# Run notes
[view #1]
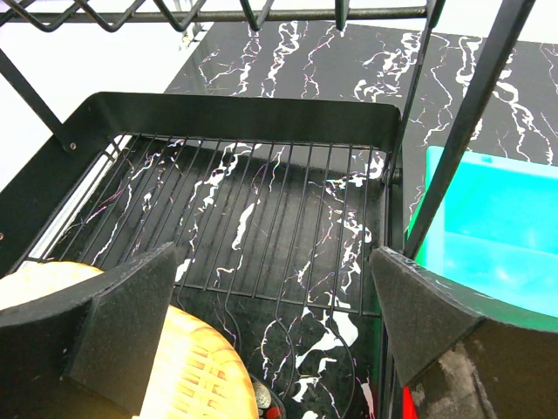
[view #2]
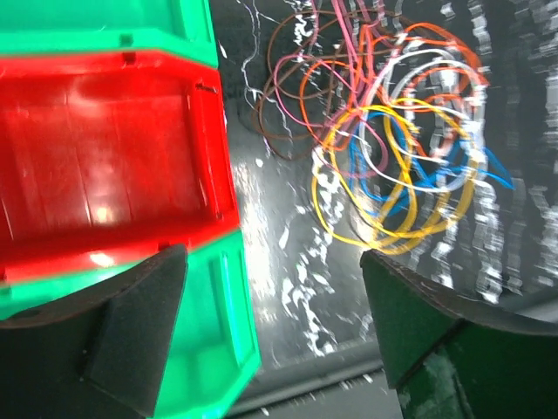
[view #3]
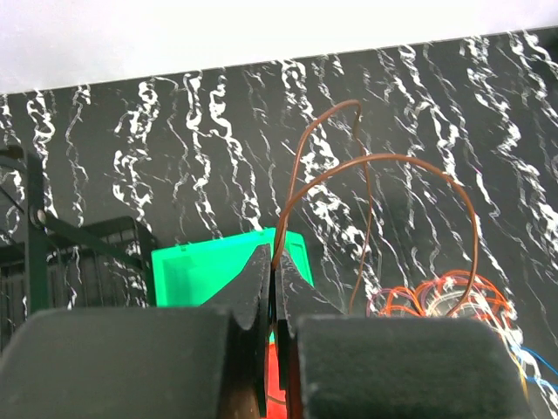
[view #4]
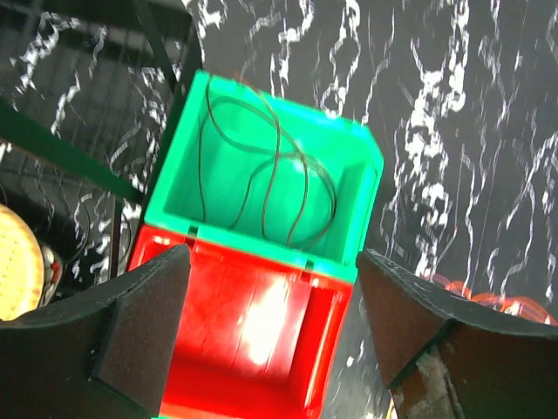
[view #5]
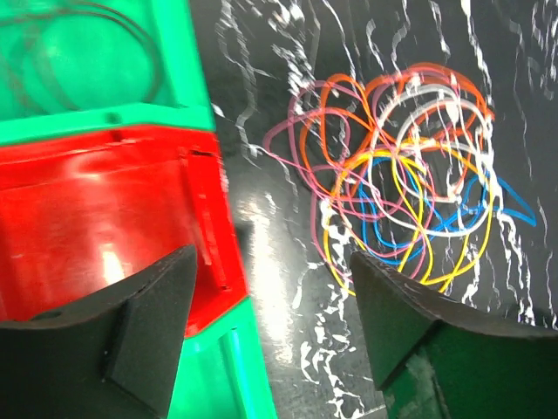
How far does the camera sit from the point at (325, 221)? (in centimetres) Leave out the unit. 29.4
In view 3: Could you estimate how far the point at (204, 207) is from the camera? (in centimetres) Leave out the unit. 47.8
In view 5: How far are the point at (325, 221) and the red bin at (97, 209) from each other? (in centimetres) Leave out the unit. 18.0
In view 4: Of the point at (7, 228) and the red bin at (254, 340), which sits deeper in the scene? red bin at (254, 340)
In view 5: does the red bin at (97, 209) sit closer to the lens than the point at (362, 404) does Yes.
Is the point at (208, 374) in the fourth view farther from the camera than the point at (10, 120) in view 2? Yes.
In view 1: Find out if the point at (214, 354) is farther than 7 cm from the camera Yes.
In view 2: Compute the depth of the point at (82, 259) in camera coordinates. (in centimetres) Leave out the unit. 19.7
